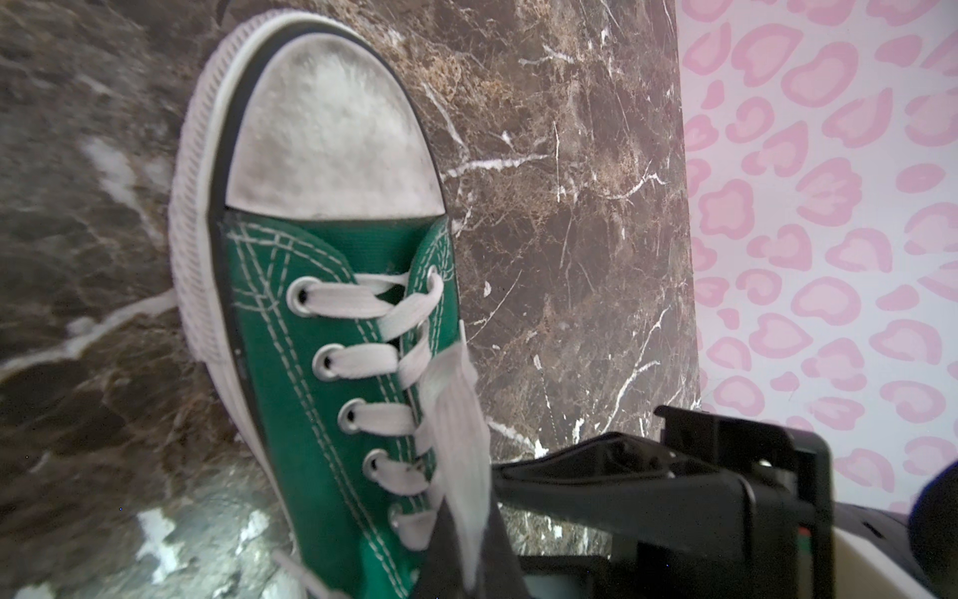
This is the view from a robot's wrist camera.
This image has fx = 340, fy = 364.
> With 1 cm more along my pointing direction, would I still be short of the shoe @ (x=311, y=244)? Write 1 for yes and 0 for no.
1
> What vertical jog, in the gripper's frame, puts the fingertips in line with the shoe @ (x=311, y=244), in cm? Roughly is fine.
up by 6
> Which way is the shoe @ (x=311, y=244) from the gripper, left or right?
left
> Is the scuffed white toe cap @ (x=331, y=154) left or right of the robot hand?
left
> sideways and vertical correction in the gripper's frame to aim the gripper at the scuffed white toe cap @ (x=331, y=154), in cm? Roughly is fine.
left by 3 / up by 8
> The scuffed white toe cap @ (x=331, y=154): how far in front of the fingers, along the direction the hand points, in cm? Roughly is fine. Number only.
4
